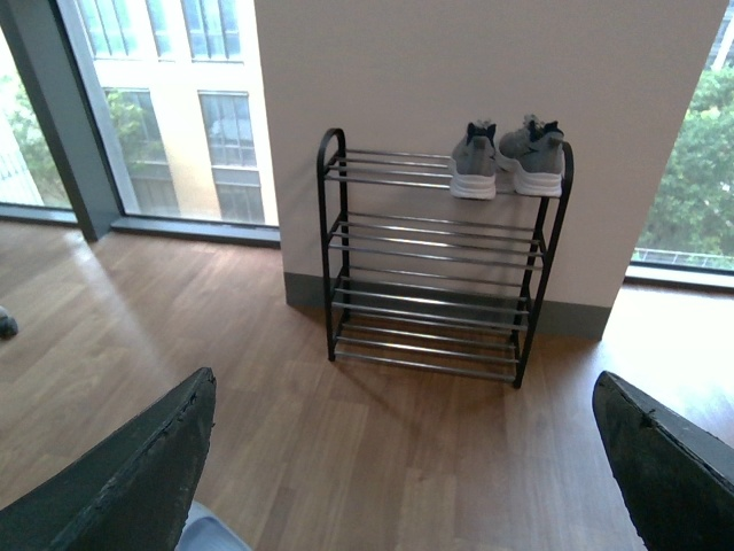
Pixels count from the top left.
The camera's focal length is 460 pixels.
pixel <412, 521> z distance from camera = 32.5in.
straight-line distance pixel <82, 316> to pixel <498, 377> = 46.5in.
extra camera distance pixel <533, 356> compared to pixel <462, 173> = 11.8in.
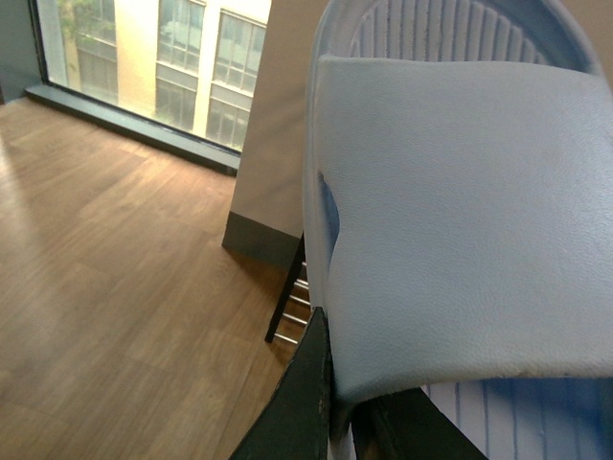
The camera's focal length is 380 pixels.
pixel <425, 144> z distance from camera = 3.3in.
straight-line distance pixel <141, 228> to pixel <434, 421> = 37.4in.
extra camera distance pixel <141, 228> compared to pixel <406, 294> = 33.2in.
